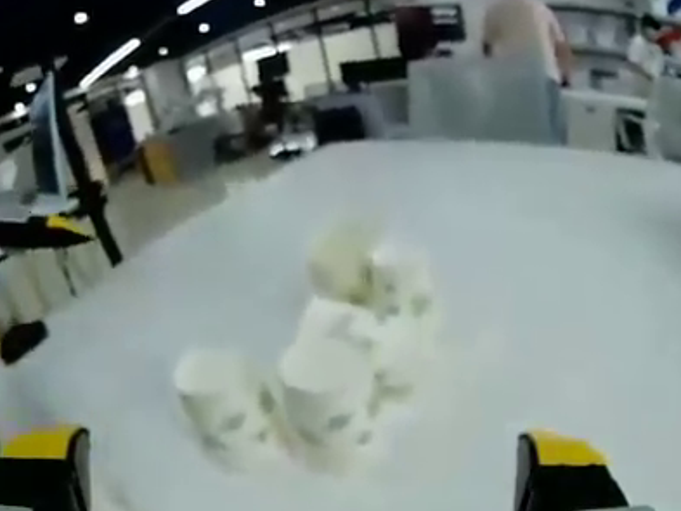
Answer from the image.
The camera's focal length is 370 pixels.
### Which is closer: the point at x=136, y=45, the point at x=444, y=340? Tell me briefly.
That would be the point at x=444, y=340.

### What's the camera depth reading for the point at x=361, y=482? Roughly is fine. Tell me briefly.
The point at x=361, y=482 sits about 0.2 m away.

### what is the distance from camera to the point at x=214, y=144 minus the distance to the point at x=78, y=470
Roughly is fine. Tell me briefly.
Estimated 4.8 m.

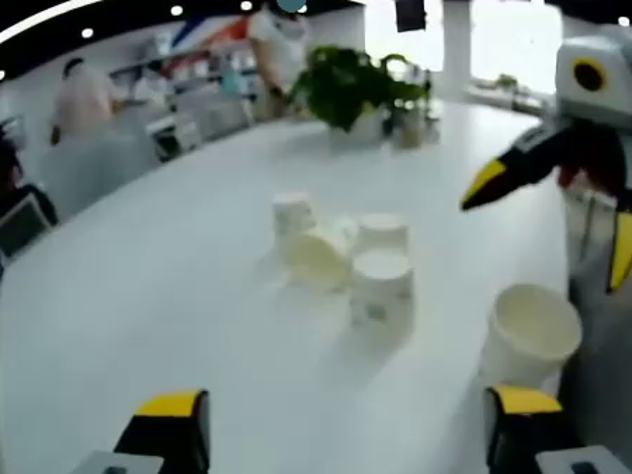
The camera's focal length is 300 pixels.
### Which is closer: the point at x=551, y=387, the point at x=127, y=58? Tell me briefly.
That would be the point at x=551, y=387.

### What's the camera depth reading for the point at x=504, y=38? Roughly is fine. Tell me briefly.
The point at x=504, y=38 sits about 3.4 m away.

